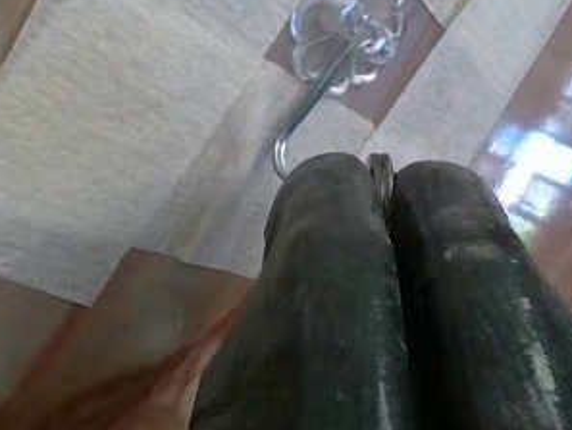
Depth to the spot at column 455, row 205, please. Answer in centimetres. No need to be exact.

8 centimetres

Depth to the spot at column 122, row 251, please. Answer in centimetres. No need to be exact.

12 centimetres

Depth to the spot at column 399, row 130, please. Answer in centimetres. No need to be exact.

15 centimetres

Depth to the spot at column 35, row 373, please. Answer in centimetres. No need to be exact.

12 centimetres

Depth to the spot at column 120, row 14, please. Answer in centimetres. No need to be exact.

10 centimetres

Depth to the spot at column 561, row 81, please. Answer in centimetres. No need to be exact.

18 centimetres

